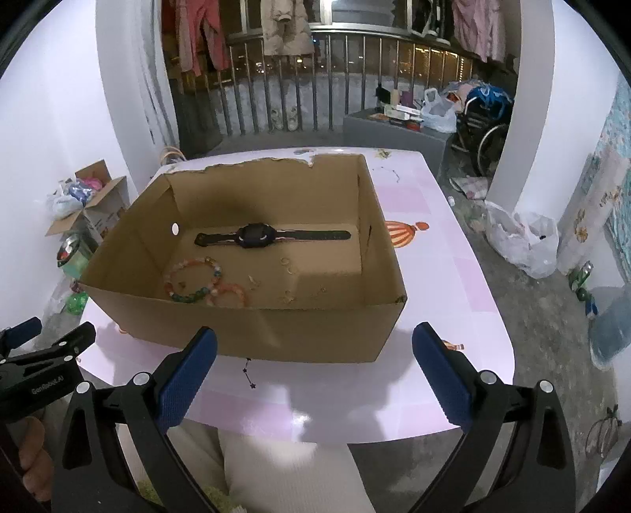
- distant one of point (518, 240), point (209, 225): point (518, 240)
- distance camera to point (506, 364): 194 millimeters
- greater camera distance (point (288, 166), point (369, 343)): point (288, 166)
